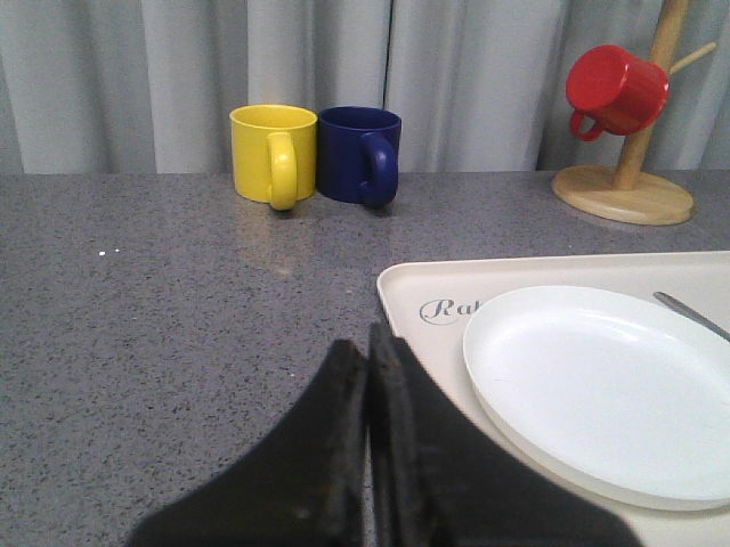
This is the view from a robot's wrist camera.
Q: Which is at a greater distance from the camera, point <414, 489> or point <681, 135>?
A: point <681, 135>
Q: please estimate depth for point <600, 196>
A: 24.1 inches
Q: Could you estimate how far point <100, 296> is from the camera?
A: 16.4 inches
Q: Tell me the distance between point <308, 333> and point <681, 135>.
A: 23.5 inches
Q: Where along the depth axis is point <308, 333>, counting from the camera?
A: 15.4 inches
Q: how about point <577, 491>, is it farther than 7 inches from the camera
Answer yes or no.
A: yes
